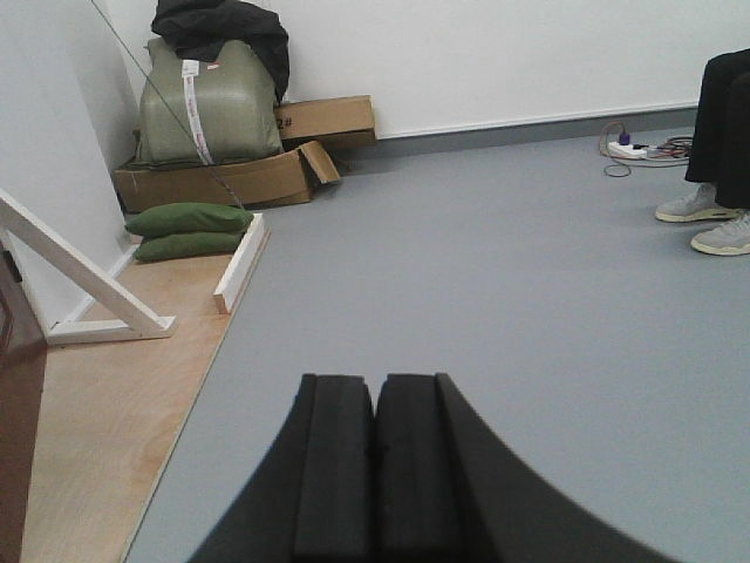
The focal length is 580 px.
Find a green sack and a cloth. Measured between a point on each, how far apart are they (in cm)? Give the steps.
Green sack: pixel (172, 217), depth ~ 224.0 cm
Cloth: pixel (720, 155), depth ~ 191.7 cm
Gap in the image plane ~ 191.4 cm
Depth gap = 224.0 - 191.7 = 32.3 cm
Distance = sqrt(gap in the image plane**2 + depth gap**2) = sqrt(191.4**2 + 32.3**2) = 194.1 cm
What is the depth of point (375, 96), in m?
3.01
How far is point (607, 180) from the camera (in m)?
2.53
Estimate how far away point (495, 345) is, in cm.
159.3
